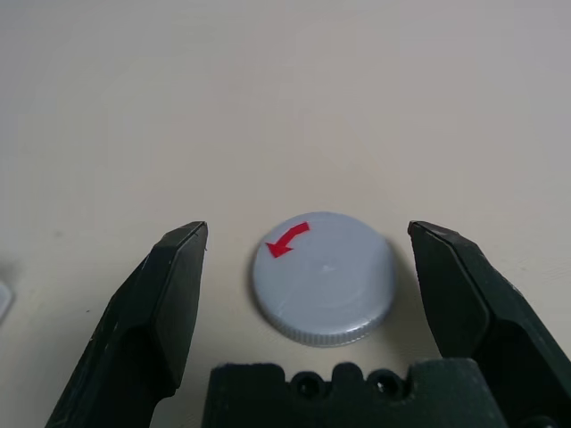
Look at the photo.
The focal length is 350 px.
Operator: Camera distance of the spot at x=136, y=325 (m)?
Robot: Estimated at 0.075 metres.
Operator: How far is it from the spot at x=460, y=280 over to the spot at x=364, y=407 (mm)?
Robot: I'd say 50 millimetres.
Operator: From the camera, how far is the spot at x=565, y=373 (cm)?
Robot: The camera is 6.5 centimetres from the spot at x=565, y=373.
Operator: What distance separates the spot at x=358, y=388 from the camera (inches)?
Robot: I'd estimate 2.3 inches.
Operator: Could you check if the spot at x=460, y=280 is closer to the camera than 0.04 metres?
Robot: nope
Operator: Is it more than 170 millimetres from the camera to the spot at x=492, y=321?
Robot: nope
